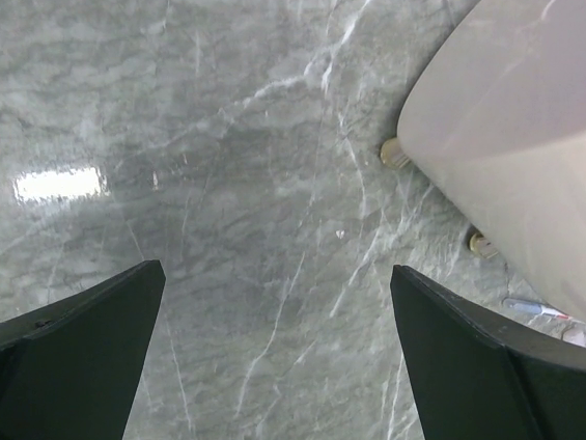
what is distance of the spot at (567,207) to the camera The estimated depth of the spot at (567,207) from the camera is 18.1 cm.
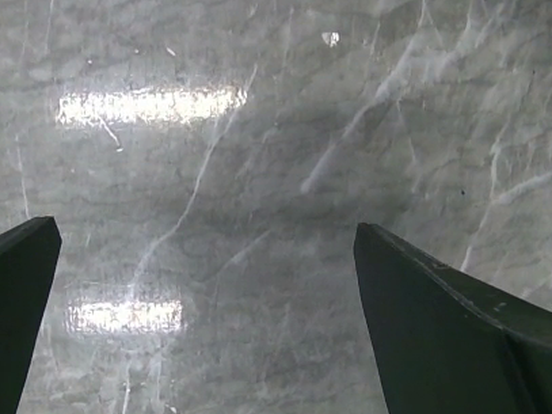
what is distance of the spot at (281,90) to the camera The estimated depth of the spot at (281,90) from the camera is 22.8 cm.
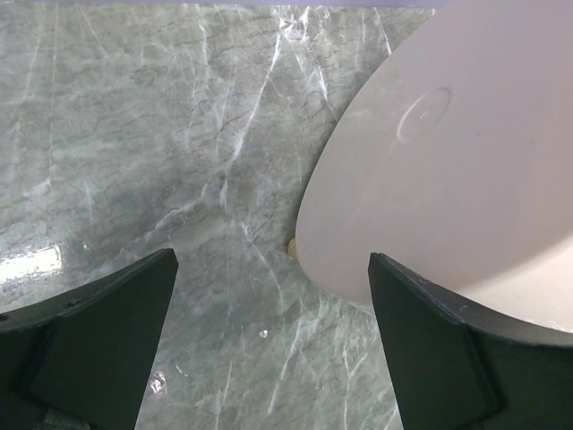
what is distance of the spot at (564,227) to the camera The estimated depth of the spot at (564,227) from the camera is 10.8 cm.
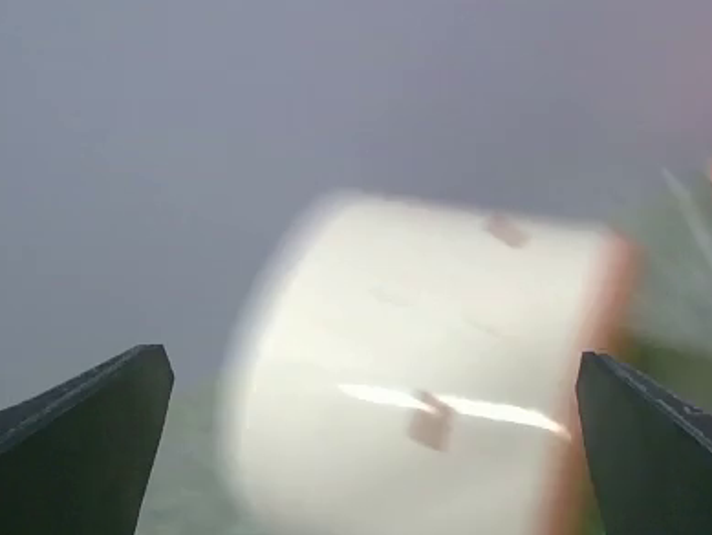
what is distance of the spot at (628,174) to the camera The estimated depth of the spot at (628,174) from the camera is 66.9 cm.
